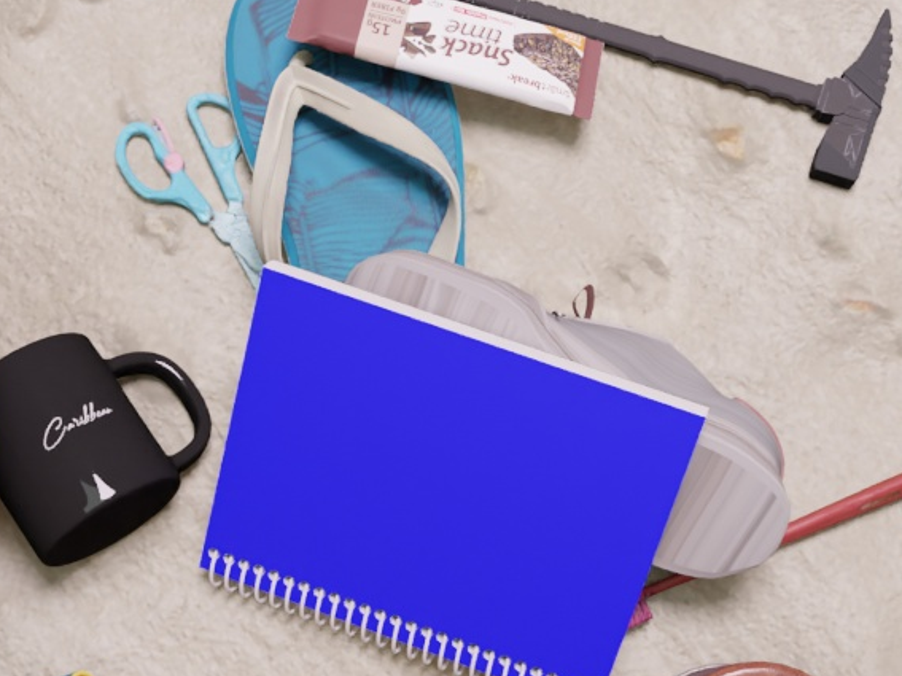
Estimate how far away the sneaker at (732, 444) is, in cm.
71.0
